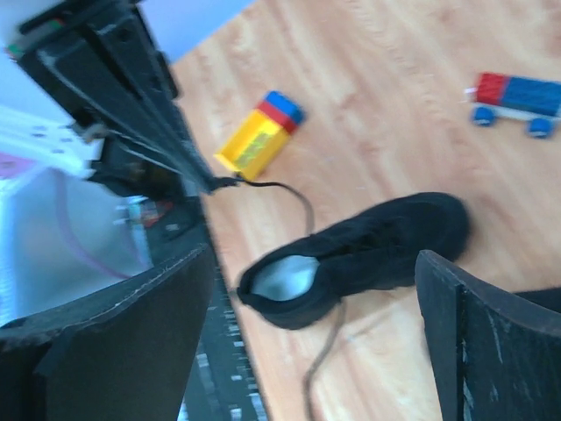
Question: If the insole switched sides relative to the gripper, would it end up on the camera's right?
Answer: yes

Question: If I rotate the picture 270 degrees clockwise, is the gripper below or above the insole?
Answer: above

